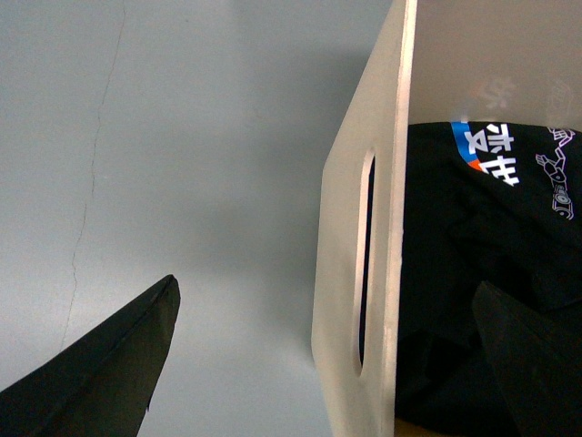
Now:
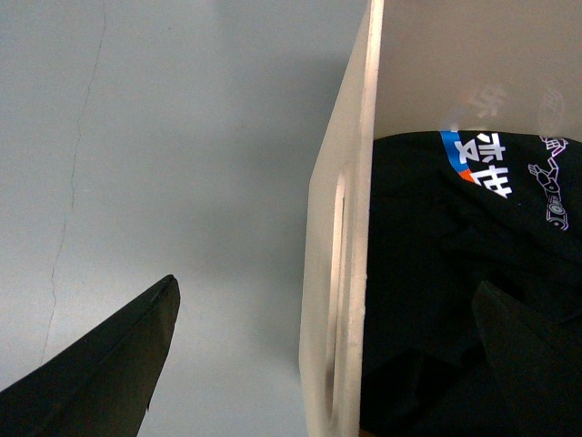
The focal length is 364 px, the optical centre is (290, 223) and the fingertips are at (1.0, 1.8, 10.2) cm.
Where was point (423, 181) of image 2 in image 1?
[434, 170]
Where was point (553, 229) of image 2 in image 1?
[559, 219]
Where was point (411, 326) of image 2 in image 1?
[421, 310]
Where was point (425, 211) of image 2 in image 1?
[435, 199]
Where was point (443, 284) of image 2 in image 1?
[452, 270]
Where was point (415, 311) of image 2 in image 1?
[425, 296]
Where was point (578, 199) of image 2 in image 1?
out of view
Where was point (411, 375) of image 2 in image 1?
[421, 356]
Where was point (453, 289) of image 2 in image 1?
[462, 275]
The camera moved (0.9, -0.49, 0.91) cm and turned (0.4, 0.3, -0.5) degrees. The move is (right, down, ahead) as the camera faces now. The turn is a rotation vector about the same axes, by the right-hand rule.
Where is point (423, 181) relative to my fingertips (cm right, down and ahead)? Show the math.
Same point in image 1: (434, 170)
Lens distortion: small
With the camera's turn undone = (434, 170) rotated by (-0.4, -0.3, 0.5) degrees = (432, 174)
Disparity in x = 432 - 423 = 9 px, too small to triangulate
Depth: about 25.5 cm
Right of the camera = (x - centre x) * depth / focal length = (423 - 290) * 25.5 / 364 = 9.3 cm
Down from the camera = (y - centre y) * depth / focal length = (181 - 223) * 25.5 / 364 = -2.9 cm
Offset = (right, down, depth) - fingertips = (9.3, -2.9, 25.5) - (1.0, 1.8, 10.2) = (8.3, -4.7, 15.3) cm
Would the fingertips close on that exact spot? no
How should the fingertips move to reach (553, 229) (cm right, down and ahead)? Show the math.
Same point in image 1: (559, 219)
Lens distortion: small
With the camera's turn undone = (559, 219) rotated by (-0.4, -0.3, 0.5) degrees = (556, 224)
Disparity in y = 224 - 229 = -5 px, too small to triangulate
Depth: about 25.7 cm
Right of the camera: about 18.8 cm
Down from the camera: about 0.4 cm
Offset = (right, down, depth) - fingertips = (18.8, 0.4, 25.7) - (1.0, 1.8, 10.2) = (17.8, -1.4, 15.5) cm
Would the fingertips close on that exact spot? no
